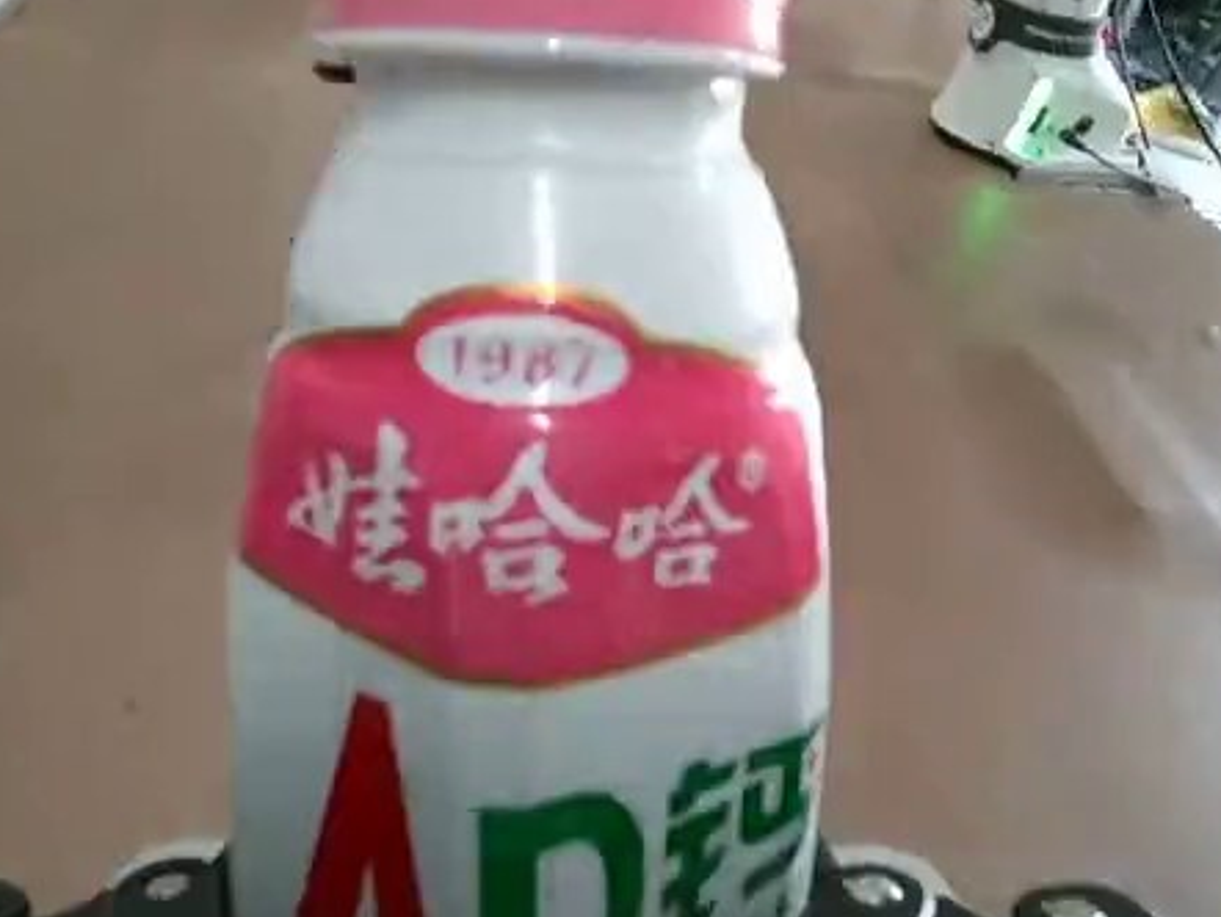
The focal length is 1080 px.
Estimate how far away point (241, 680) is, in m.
0.083
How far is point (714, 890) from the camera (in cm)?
8.7
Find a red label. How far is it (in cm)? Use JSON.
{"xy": [523, 490], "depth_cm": 7.2}
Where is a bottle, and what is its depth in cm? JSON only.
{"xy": [529, 578], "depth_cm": 7.3}
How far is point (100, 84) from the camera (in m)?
0.889
